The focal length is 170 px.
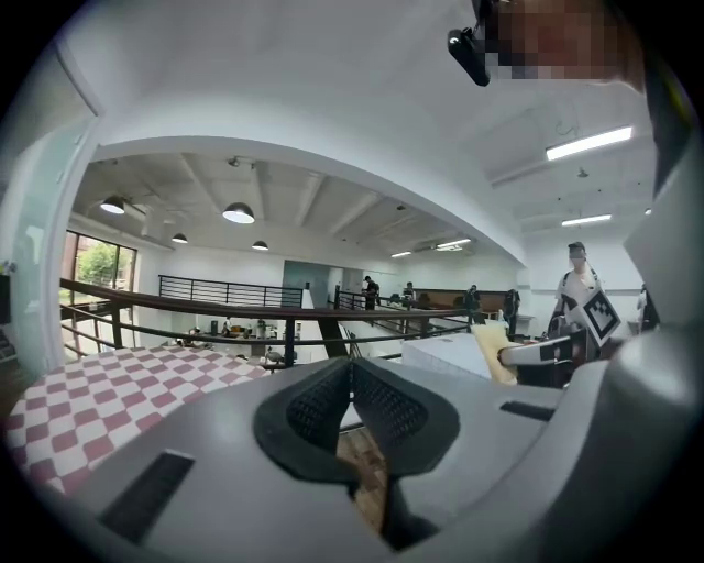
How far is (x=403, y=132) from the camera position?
5.144 feet

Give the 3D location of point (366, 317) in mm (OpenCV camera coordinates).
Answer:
(138, 321, 1317)

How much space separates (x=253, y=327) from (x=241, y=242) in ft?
10.033

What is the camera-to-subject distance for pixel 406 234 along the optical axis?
5.465 meters

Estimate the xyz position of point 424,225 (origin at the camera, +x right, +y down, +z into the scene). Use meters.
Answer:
(2.295, -1.601, 4.762)

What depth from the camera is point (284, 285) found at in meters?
6.007

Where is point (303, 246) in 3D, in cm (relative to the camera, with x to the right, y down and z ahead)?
(-173.9, -115.2, 601.4)

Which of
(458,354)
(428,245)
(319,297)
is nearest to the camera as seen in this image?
(458,354)

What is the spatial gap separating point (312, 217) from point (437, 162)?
4172mm

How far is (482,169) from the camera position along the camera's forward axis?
2353 millimetres

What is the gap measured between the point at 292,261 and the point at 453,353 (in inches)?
234.34

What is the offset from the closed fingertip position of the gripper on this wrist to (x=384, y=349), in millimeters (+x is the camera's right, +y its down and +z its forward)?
(809, 1634, 3579)

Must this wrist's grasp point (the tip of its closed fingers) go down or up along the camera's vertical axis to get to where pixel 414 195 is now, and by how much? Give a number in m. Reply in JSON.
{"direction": "up", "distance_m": 0.897}

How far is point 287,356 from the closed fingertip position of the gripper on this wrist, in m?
1.110

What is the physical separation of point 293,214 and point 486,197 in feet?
16.936

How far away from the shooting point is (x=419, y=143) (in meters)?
1.677

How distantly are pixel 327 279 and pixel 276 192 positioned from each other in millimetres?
3724

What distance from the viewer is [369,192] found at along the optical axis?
3826 millimetres

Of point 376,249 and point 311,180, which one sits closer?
point 311,180

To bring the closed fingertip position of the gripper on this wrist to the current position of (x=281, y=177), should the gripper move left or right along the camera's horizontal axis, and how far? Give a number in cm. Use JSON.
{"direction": "left", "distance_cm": 162.1}

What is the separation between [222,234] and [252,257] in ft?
4.358

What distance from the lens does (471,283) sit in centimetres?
444.5

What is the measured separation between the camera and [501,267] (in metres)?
3.944

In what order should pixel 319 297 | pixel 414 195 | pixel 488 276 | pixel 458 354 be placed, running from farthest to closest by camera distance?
1. pixel 319 297
2. pixel 488 276
3. pixel 414 195
4. pixel 458 354

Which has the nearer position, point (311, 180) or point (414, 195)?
point (414, 195)

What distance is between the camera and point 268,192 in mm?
3907
